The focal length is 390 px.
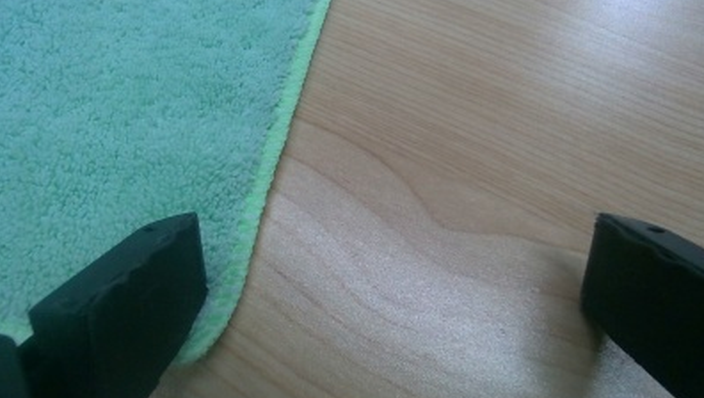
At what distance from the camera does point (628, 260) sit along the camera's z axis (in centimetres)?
7.0

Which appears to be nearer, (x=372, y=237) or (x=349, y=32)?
(x=372, y=237)

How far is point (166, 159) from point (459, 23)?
0.110 meters

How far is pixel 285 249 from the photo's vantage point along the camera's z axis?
0.335 ft

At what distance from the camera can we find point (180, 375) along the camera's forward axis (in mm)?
88

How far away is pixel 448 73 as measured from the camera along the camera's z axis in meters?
0.129

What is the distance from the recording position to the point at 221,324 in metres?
0.093

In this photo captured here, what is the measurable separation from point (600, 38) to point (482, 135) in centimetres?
6.4

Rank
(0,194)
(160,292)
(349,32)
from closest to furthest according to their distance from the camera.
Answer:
1. (160,292)
2. (0,194)
3. (349,32)

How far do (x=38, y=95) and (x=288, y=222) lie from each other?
98 millimetres

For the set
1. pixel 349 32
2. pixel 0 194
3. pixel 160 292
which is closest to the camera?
pixel 160 292

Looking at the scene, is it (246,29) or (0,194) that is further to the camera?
(246,29)

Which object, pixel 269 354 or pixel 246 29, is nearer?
pixel 269 354

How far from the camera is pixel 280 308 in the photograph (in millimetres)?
95

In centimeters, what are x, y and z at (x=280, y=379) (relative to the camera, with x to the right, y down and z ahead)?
(-1.6, 4.1, 8.8)

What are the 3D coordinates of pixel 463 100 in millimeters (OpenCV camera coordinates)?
(36, -32, 124)

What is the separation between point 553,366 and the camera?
87 millimetres

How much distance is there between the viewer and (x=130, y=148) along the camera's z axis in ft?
0.387

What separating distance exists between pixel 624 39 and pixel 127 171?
17.1 cm

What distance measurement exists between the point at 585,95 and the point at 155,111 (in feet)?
0.455

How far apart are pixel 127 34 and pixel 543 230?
154 millimetres

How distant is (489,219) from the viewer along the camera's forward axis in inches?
4.11

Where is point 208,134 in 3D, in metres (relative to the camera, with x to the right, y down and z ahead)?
(-0.044, -0.020, 0.120)
